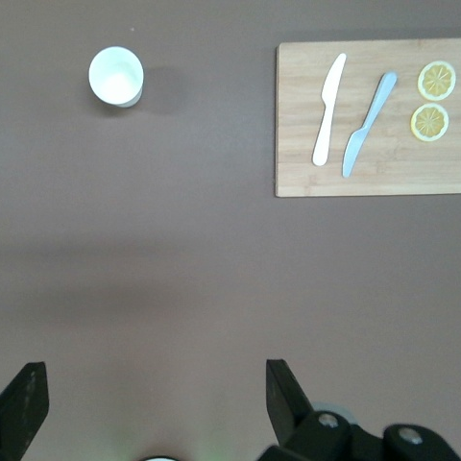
Before I do anything, I need to know how wide the cup is. Give it in inches. Roughly is fine. Spell it out.
three inches
